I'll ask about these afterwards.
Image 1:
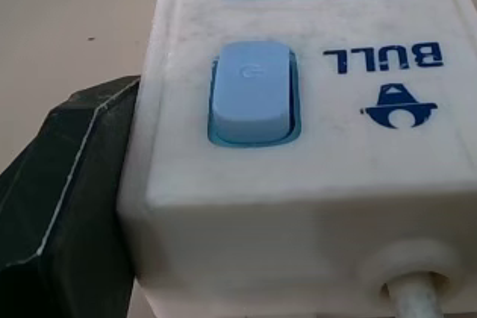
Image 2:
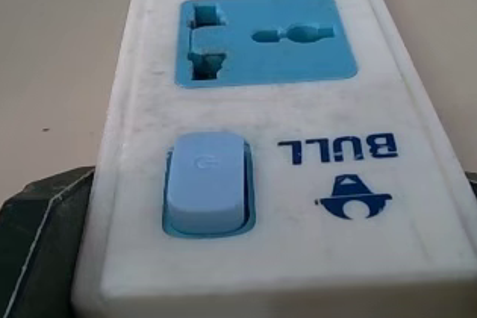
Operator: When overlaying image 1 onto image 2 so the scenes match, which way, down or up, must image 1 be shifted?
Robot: down
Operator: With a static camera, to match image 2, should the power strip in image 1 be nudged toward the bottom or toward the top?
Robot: toward the bottom
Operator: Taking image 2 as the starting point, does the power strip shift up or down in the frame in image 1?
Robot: up
